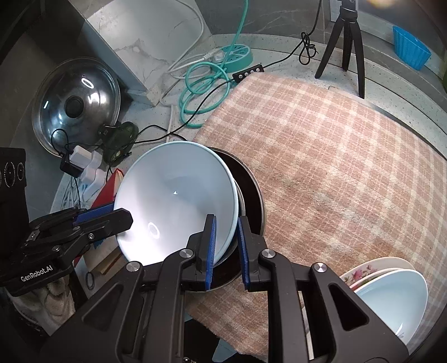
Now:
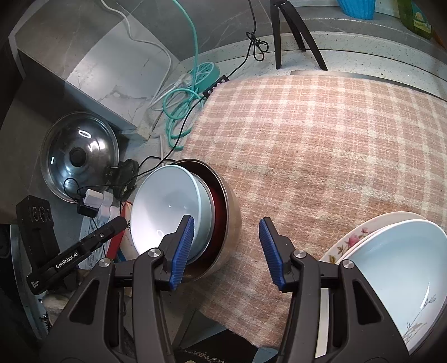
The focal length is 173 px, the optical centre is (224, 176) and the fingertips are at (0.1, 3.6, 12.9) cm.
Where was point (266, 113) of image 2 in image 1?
[302, 122]
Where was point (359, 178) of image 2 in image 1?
[373, 216]
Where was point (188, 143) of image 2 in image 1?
[207, 125]
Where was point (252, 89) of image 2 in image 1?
[291, 90]
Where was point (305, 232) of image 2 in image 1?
[315, 255]
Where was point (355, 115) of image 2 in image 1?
[383, 155]
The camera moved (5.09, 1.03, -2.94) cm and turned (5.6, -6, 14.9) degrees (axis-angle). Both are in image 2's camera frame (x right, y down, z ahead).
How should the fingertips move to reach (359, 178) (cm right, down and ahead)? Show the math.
Same point in image 1: (373, 216)
Lens distortion: too large to triangulate
Depth by eye ≈ 15.5 cm
Right of the camera ≈ 15.7 cm
Down from the camera ≈ 0.2 cm
Offset = (right, down, depth) − fingertips = (15.7, 0.2, 15.5) − (0.1, 3.6, 12.9) = (15.6, -3.4, 2.6) cm
Between the fingers? no
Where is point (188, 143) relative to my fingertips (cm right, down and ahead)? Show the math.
Same point in image 1: (207, 125)
Lens distortion: small
Corrected for the turn = (207, 125) rotated by (-5.6, 6, -14.9) degrees = (215, 147)
Disparity in x = 215 − 188 = 27 px
Pixels from centre = 215 − 224 = -9 px
Depth = (focal length × move right − pixels from centre × move ahead) ÷ disparity = (173 × 5.09 − (-9) × (-2.94)) ÷ 27 = (880.57 − 26.46) ÷ 27 = 854.11 ÷ 27 = 31.6 cm
Right of the camera ≈ -6.7 cm
Down from the camera ≈ -6.2 cm
Offset = (right, down, depth) − fingertips = (-6.7, -6.2, 31.6) − (0.1, 3.6, 12.9) = (-6.8, -9.8, 18.7) cm
Between the fingers? no
